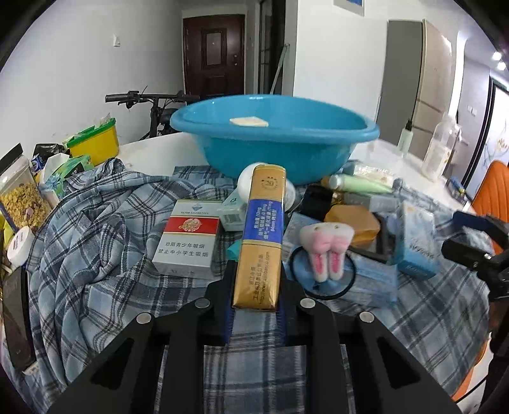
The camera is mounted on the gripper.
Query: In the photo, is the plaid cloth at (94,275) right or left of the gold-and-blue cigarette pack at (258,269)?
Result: left
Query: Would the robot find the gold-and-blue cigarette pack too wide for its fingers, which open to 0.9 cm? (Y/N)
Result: Y
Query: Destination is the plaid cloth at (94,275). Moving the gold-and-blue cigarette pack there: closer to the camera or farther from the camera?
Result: farther
